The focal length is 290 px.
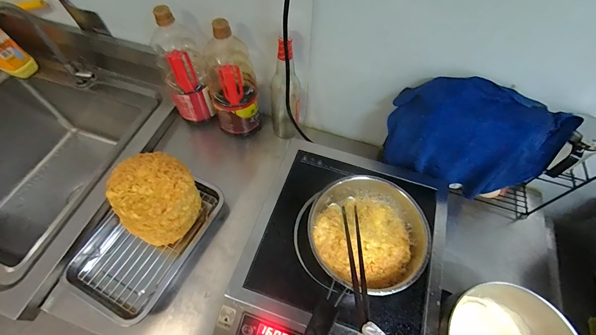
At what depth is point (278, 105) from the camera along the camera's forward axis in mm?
731

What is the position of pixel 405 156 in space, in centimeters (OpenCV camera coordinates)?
(22.8, -2.3, 61.2)

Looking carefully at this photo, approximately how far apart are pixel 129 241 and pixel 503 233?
2.794 ft

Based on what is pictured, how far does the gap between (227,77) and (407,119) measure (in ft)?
1.24

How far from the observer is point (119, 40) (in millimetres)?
795

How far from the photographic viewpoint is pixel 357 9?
742 mm

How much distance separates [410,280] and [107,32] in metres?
0.96

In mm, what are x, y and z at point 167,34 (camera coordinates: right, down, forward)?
(-296, -302, 653)

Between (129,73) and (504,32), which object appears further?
(129,73)

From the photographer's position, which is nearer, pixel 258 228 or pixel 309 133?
pixel 258 228

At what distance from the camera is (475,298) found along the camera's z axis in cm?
55.4

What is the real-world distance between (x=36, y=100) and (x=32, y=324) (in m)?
0.87

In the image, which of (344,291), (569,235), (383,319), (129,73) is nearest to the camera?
(344,291)

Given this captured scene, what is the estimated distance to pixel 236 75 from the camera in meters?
0.64

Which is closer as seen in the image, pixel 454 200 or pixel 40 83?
pixel 454 200

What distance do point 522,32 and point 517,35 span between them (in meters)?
0.02

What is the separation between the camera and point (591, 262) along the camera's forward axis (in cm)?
63.0

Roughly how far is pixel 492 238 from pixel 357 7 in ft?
2.18

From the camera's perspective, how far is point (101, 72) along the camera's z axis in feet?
2.77

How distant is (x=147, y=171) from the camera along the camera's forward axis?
0.56 metres

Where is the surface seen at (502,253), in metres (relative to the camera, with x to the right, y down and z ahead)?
(0.473, 0.199, 0.669)

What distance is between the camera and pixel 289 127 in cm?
79.0

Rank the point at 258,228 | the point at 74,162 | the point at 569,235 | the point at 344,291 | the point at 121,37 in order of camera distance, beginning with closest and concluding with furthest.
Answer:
the point at 344,291
the point at 258,228
the point at 569,235
the point at 121,37
the point at 74,162
